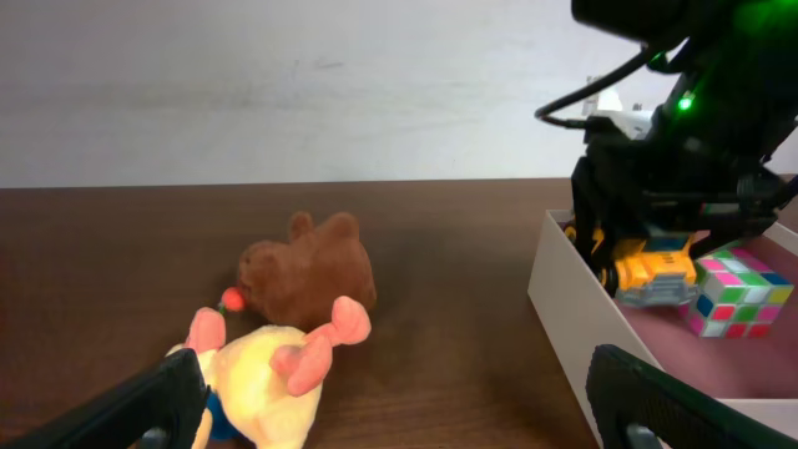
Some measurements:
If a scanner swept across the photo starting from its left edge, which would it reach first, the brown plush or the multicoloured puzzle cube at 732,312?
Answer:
The brown plush
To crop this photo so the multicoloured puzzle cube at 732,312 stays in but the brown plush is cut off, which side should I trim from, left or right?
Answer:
Left
